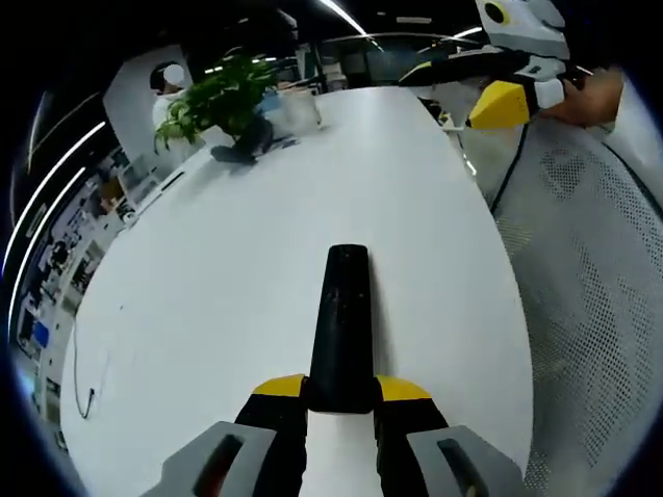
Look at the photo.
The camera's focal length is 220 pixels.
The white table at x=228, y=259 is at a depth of 0.262 m.
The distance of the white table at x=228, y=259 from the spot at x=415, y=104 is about 0.769 m.
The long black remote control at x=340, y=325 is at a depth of 0.122 m.
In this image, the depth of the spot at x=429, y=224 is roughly 0.225 m.
